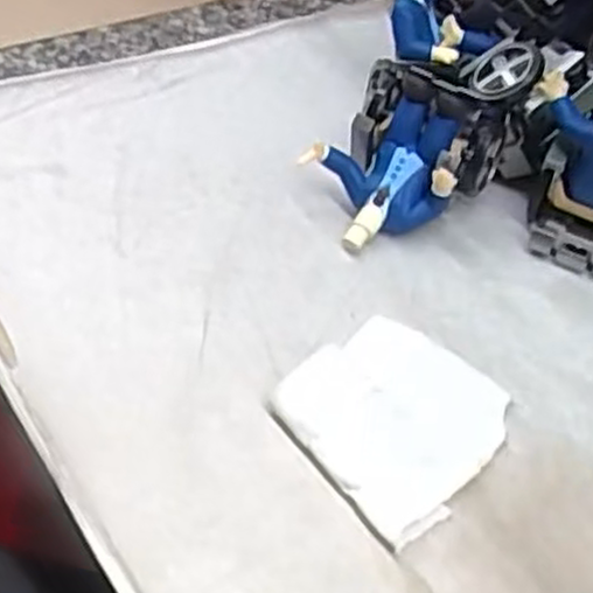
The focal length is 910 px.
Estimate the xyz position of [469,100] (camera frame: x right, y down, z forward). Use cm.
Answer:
(6.0, -6.8, 31.5)

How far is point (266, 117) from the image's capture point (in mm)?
360

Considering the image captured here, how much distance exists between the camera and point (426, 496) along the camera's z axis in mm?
244

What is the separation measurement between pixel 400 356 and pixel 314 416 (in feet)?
0.127

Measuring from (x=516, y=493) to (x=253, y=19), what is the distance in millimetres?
251

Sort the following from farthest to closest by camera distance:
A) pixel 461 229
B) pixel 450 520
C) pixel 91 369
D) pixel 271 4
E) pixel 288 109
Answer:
1. pixel 271 4
2. pixel 288 109
3. pixel 461 229
4. pixel 91 369
5. pixel 450 520

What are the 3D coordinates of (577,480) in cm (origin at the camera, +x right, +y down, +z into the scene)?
(8.1, 5.3, 25.8)

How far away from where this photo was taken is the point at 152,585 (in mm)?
225

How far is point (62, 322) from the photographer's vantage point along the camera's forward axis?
11.04 inches

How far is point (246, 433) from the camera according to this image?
258 millimetres

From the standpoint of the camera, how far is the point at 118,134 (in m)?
0.347

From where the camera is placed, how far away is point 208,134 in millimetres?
351

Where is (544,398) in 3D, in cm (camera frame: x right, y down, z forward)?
(7.7, 3.2, 27.8)

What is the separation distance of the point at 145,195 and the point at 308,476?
0.414 ft

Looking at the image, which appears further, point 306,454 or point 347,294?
point 347,294

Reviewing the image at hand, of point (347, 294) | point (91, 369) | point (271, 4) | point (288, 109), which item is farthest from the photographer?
point (271, 4)

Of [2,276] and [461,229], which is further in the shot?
[461,229]

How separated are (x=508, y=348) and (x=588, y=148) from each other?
0.072m

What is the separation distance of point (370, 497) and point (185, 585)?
0.053 meters

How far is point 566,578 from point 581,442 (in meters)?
0.046

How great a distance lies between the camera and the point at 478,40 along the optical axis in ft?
1.139

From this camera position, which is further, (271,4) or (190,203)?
(271,4)

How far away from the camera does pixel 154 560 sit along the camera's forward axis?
0.752ft
